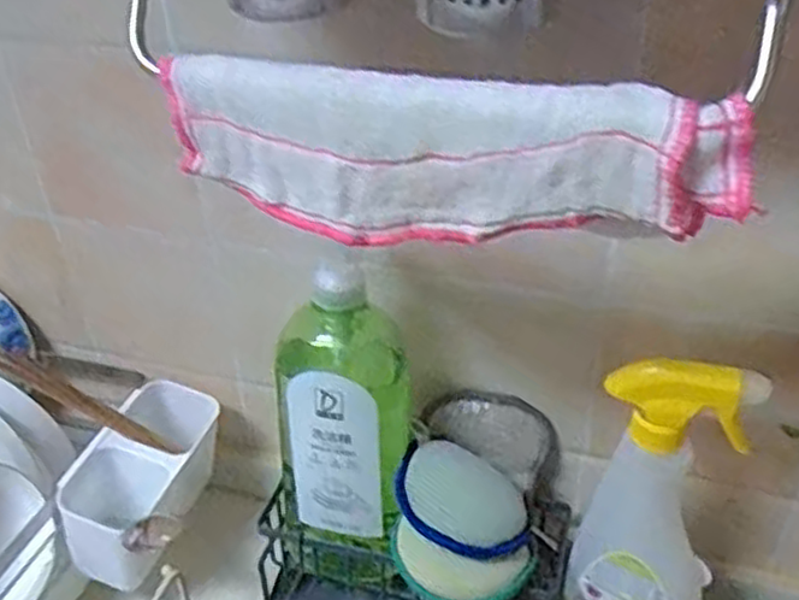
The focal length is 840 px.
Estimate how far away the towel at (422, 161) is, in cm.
36.7
